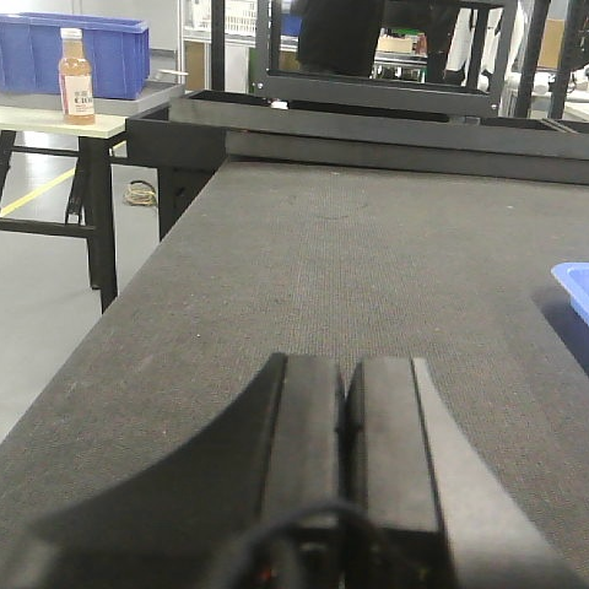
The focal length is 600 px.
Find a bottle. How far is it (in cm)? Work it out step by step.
Location: (75, 76)
Edges: (71, 28), (79, 124)
Span in pixels = √((79 - 71)² + (124 - 28)²) = 96 px
Real span ≈ 18.7 cm
Distance from the camera = focal length × real span / span in pixels = 600 × 18.7 / 96 = 116.9 cm
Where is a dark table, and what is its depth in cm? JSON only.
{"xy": [324, 270], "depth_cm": 56.8}
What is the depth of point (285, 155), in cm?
95.4
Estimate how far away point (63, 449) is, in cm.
31.4
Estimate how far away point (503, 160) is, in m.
0.95
